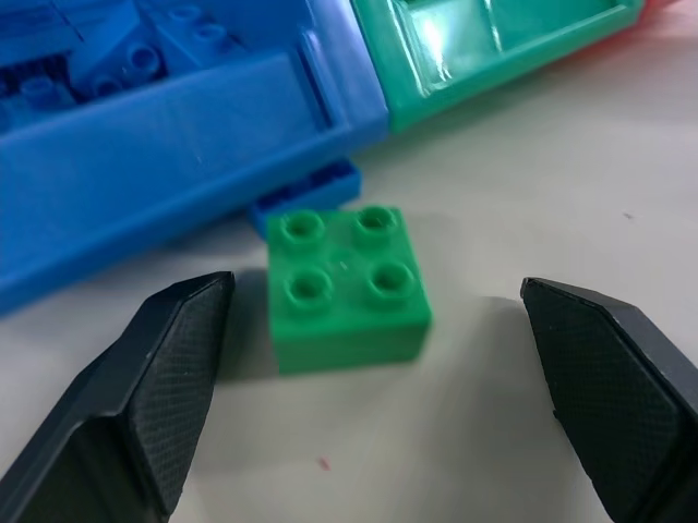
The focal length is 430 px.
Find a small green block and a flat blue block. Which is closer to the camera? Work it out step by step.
Small green block: at (347, 286), depth ~ 8.7 cm
Flat blue block: at (311, 198), depth ~ 11.0 cm
Compare the depths: 8.7 < 11.0
Closer to the camera: small green block
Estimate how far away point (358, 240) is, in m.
0.09
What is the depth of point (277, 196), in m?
0.11
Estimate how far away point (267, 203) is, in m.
0.11
